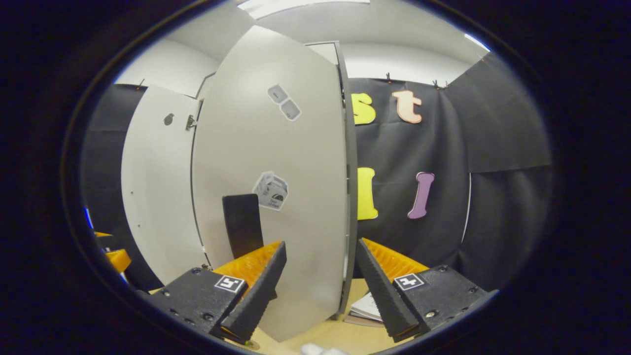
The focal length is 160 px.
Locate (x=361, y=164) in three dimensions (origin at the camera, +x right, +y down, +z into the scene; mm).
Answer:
(242, -104, 810)

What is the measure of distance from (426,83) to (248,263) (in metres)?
1.30

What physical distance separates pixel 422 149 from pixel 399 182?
25.2cm

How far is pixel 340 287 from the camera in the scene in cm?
27.7

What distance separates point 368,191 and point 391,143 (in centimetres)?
32.2

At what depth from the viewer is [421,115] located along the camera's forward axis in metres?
0.69

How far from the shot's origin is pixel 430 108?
66.9 centimetres

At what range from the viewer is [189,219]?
0.37m

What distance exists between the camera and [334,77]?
0.27m

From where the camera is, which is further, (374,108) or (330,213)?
(374,108)

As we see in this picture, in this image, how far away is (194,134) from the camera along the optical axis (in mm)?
392

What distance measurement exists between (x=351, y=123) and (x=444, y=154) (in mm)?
755

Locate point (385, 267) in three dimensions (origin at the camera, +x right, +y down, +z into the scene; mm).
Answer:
(49, 70, 89)

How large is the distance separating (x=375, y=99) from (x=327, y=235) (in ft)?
3.04

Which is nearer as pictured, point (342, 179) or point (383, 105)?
point (342, 179)

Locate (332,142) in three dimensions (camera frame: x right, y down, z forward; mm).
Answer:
(27, -76, 262)

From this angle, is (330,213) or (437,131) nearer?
(330,213)

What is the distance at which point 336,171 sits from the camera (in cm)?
26.6

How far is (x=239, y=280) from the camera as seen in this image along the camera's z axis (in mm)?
68

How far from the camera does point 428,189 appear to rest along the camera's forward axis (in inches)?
27.10

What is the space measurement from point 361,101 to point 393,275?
39.40 inches
